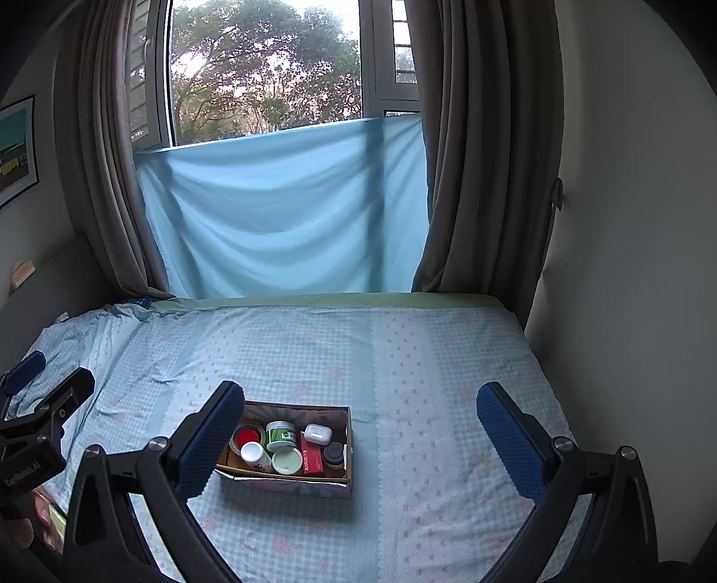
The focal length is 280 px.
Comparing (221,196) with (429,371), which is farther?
(221,196)

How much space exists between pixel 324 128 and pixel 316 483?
1.067 m

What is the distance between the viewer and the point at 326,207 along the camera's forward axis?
41.01 inches

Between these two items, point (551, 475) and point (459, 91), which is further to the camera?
point (459, 91)

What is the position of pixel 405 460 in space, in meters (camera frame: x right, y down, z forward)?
(0.105, 0.344, 0.543)

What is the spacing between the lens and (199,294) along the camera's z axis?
1.311 meters

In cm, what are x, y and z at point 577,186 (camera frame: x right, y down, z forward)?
(70.8, -39.0, 61.3)

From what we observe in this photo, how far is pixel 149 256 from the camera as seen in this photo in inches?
40.26

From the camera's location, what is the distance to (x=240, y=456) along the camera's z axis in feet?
1.755

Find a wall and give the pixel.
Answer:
[628,269]

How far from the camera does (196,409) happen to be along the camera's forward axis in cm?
64.0

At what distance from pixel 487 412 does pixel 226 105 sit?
1.249 meters

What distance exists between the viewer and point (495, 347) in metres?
0.779

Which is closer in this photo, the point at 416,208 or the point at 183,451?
the point at 183,451

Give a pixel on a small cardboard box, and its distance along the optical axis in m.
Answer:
(287, 486), 0.457 m

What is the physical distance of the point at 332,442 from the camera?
1.783ft

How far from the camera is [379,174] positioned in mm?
959

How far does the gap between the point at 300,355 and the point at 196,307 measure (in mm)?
551

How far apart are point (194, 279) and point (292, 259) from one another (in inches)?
22.71
